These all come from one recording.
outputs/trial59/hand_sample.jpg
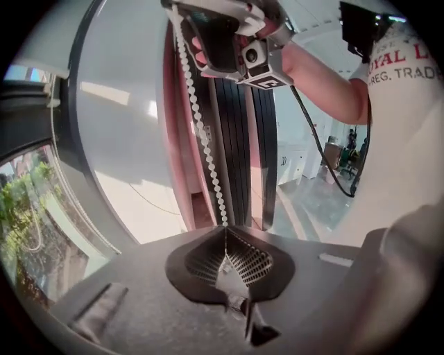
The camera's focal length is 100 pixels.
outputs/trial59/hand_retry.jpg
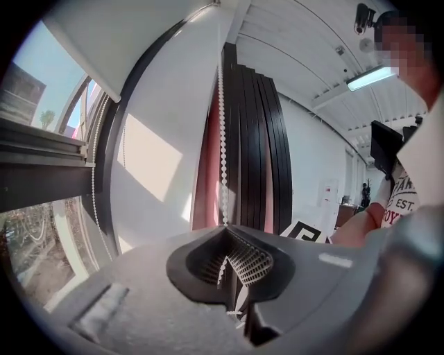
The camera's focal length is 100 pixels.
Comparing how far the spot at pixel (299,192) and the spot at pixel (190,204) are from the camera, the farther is the spot at pixel (299,192).
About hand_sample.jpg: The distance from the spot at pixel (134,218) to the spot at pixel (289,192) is 73.2 inches.
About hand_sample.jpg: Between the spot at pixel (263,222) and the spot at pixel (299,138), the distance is 69.8 inches.
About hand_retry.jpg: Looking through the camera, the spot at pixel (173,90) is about 9.6 inches away.
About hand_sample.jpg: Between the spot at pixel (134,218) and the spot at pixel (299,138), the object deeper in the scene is the spot at pixel (299,138).
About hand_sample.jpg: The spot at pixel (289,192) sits 59.9 inches from the camera.
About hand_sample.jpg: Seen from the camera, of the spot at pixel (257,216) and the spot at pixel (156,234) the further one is the spot at pixel (257,216).
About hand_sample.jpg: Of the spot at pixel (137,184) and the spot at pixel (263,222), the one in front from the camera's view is the spot at pixel (137,184).
